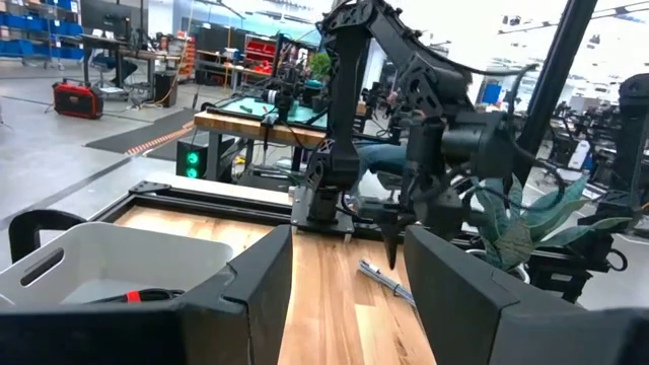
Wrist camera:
Compared with the jaws, is the white bin seen at column 106, row 260 on the left or the right?

left

Compared with the jaws, is the teal plant seen at column 514, row 229 on the left or the right?

right

Which direction, up or down in its own view, must the hand go to point right at the white bin seen at column 106, row 260?

down

Suppose you drive the end effector forward by 0.15 m. Would you still come up short of the teal plant seen at column 514, row 229?

yes

